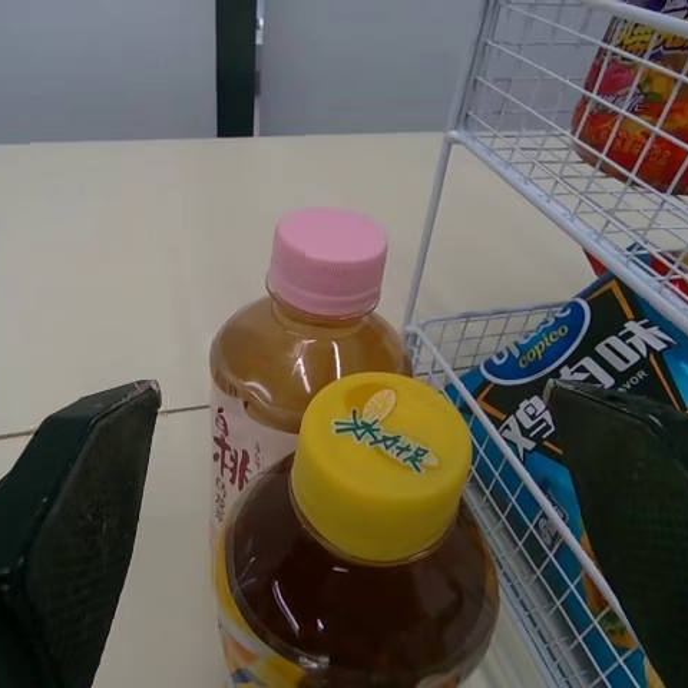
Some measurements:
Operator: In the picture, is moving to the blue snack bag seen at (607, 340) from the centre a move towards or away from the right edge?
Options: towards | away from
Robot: towards
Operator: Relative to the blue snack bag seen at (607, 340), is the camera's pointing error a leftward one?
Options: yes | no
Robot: yes
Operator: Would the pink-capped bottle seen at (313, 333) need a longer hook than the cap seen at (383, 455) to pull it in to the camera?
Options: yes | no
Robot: yes
